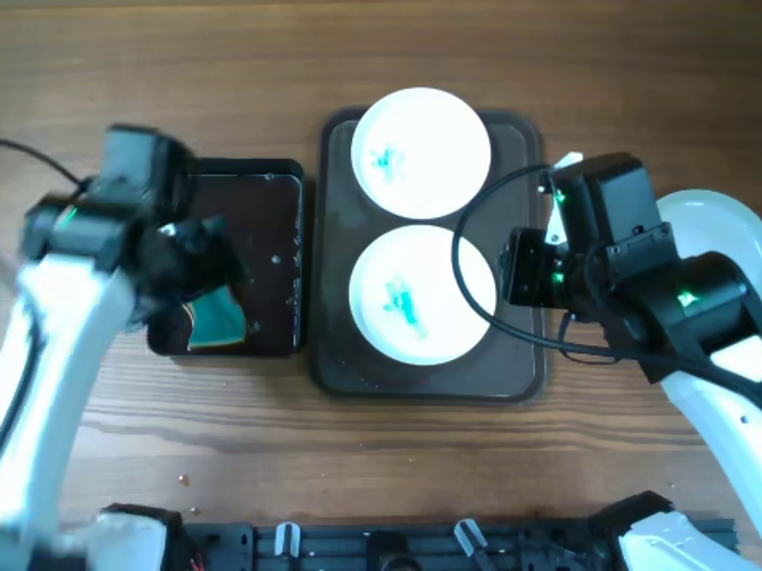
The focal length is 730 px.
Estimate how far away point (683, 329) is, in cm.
44.7
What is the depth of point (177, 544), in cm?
69.9
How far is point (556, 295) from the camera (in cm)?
60.1
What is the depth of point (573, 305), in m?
0.577
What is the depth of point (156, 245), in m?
0.518
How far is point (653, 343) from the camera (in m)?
0.463
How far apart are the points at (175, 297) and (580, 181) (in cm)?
36.2
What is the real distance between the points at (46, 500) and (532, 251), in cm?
41.6
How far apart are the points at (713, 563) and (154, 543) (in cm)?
47.6
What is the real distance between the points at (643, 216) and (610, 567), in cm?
38.7
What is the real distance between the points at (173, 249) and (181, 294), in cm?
6.4
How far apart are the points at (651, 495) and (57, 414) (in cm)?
56.3
